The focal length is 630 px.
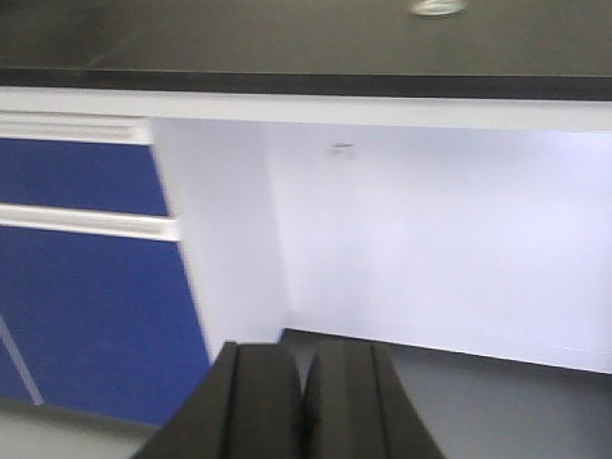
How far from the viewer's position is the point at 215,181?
0.919 m

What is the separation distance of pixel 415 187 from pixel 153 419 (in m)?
0.585

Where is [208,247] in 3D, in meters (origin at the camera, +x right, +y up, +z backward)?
(-0.141, -0.026, -0.925)

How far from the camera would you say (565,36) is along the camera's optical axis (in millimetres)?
667

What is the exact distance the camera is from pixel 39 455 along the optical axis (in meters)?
1.235

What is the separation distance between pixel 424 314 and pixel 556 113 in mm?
689

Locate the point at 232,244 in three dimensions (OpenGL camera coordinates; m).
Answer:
(-0.117, -0.024, -1.003)

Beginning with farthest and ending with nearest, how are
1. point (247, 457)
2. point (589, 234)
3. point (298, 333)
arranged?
point (298, 333) → point (589, 234) → point (247, 457)

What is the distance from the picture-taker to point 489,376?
128.4 centimetres

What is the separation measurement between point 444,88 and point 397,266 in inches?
25.17

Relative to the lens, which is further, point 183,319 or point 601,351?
point 601,351

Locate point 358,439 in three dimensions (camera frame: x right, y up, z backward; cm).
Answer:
(0.7, -2.9, -8.7)

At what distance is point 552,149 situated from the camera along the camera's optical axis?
39.19 inches

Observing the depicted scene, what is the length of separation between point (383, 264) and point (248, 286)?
28.3 cm

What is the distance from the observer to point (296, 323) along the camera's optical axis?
1.357 meters

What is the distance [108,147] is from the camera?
2.587ft

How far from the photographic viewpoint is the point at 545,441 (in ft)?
3.684

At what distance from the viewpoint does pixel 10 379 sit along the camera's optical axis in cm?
116.8

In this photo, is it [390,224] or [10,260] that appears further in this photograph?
[390,224]

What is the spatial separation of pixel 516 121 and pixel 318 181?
22.54 inches

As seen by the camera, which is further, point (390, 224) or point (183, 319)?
point (390, 224)

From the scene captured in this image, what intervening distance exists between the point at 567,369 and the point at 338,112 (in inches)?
31.62

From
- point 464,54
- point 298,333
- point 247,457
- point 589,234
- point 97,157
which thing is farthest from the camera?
point 298,333
